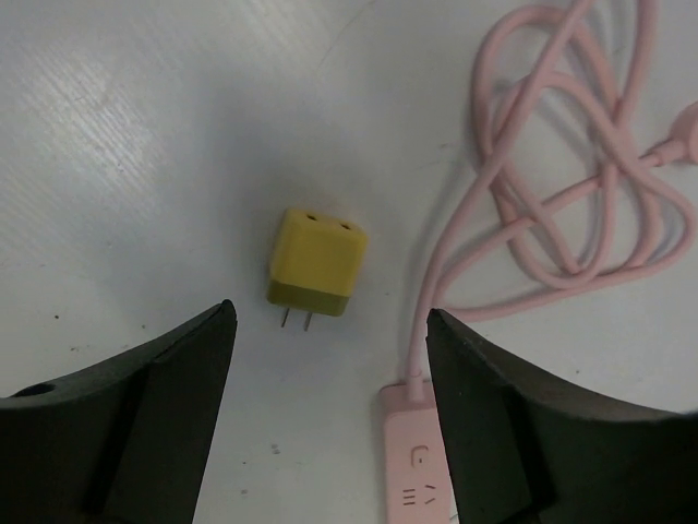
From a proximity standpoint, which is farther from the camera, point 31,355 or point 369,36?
point 31,355

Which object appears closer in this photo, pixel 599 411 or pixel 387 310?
pixel 599 411

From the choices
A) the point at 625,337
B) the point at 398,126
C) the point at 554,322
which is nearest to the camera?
the point at 398,126

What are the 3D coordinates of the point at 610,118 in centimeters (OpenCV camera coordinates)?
(13.8, -7.7, 22.1)

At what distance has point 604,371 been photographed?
321mm

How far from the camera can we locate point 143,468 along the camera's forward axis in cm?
8.4

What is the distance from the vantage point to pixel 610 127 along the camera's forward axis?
8.36 inches

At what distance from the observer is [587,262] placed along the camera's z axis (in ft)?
0.887

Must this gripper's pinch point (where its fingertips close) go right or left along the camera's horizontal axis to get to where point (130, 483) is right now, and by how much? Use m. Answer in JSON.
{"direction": "left", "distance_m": 0.035}

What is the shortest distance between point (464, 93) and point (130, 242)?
180 millimetres

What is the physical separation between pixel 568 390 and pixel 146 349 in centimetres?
9.2

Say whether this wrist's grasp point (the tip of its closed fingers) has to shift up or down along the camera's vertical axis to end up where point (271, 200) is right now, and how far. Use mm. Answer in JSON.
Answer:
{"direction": "up", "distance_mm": 50}

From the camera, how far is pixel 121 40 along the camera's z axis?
17.3 centimetres

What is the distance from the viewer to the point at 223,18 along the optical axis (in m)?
0.178

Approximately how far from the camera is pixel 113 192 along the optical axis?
19.4cm

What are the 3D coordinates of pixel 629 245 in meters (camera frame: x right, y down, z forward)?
(0.185, -0.013, 0.277)

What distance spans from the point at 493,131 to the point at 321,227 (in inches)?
3.97

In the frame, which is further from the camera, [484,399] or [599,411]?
[484,399]

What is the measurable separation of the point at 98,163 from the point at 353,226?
12.1 centimetres

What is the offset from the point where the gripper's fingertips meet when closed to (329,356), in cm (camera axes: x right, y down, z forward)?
(-0.5, 3.7, 10.8)

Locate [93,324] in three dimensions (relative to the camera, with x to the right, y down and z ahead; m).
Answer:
(-0.130, 0.031, 0.216)

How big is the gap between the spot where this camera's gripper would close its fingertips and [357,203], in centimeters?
9.0

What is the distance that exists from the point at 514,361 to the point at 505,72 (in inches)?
6.77

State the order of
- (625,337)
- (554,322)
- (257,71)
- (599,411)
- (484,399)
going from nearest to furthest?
(599,411) → (484,399) → (257,71) → (554,322) → (625,337)

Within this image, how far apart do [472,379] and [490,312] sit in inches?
7.18

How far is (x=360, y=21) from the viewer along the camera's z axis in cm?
19.0

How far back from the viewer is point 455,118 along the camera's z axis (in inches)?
8.57
